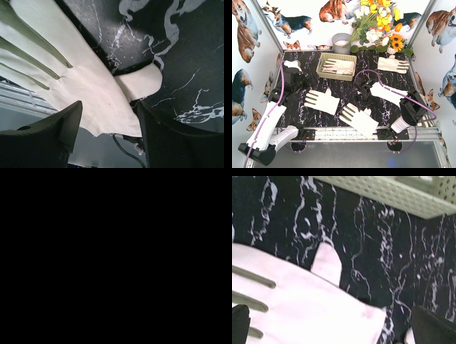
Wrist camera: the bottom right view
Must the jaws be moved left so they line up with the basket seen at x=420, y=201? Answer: No
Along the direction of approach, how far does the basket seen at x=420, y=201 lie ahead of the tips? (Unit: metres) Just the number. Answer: 0.267
